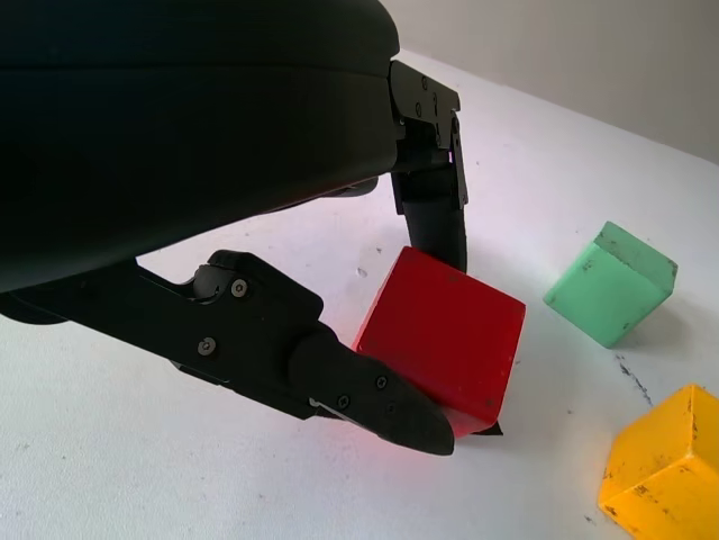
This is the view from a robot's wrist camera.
Given 10 cm, is the spot at pixel (489, 223) nearer the camera than that?
no
What depth does the camera see the spot at pixel (428, 519) at? Use a full sentence.
The camera sees the spot at pixel (428, 519) at a depth of 13.3 cm.
Which is closest to the camera between the spot at pixel (549, 69) and the spot at pixel (189, 396)? Use a full sentence.
Between the spot at pixel (549, 69) and the spot at pixel (189, 396), the one closer to the camera is the spot at pixel (189, 396).
Tell me the depth offset from the spot at pixel (697, 439) to the spot at pixel (291, 224). Use a full sentence.
Along the optical axis, the spot at pixel (291, 224) is offset behind the spot at pixel (697, 439) by 8.7 cm.
Tell me the distance from the viewpoint to the spot at pixel (227, 478). Use a full sentence.
The camera sees the spot at pixel (227, 478) at a depth of 12.4 cm.
